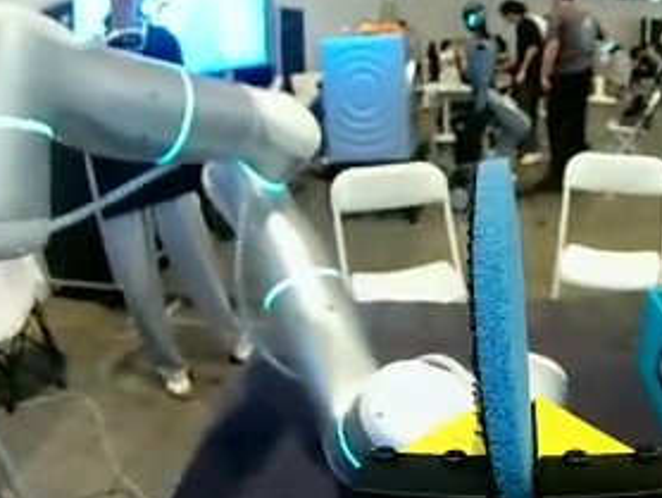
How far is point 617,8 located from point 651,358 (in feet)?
21.17

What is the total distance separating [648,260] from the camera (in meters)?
1.57

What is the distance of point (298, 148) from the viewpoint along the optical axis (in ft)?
2.06

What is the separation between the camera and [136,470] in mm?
1664

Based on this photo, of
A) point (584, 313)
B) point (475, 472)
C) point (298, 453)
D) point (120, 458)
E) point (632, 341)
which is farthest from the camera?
point (120, 458)

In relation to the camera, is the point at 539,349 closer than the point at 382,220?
Yes

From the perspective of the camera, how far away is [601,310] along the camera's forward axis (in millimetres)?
806

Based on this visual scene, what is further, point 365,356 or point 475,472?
point 365,356

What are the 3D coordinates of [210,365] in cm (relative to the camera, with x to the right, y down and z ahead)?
(-58.1, 52.2, 223.8)

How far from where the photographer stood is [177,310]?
2.72 metres

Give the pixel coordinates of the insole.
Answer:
[498, 325]

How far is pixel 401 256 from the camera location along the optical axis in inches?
116.23

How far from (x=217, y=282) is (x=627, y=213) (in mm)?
2724

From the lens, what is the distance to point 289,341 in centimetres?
56.6

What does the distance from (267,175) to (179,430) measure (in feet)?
5.16

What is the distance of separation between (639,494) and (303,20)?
5.66m

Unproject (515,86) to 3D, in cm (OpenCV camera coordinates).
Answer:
(139.0, -127.5, 356.8)

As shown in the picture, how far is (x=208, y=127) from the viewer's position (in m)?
0.52
